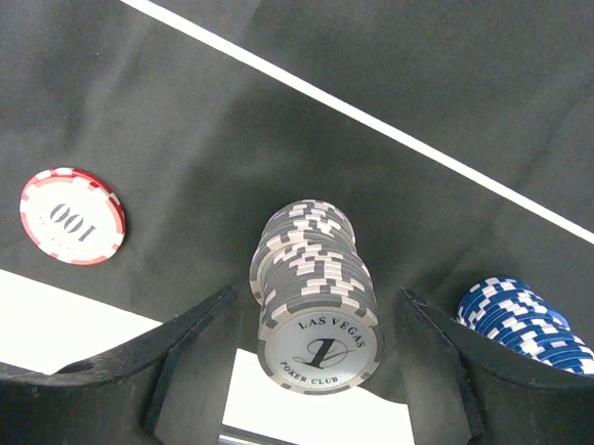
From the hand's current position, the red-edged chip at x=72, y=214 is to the left.
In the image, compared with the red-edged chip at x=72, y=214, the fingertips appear lower.
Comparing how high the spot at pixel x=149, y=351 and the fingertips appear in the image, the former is lower.
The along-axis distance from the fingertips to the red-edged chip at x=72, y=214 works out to 3 cm.
